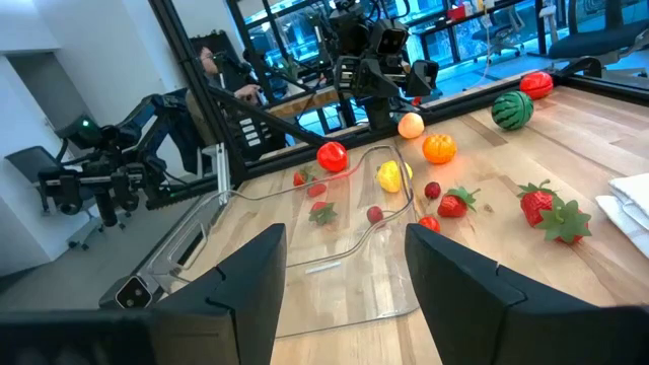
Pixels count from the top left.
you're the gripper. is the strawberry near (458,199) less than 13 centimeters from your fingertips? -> No
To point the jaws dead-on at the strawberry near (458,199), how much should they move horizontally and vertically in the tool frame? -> 15.1 centimeters to the right, then 10.0 centimeters down
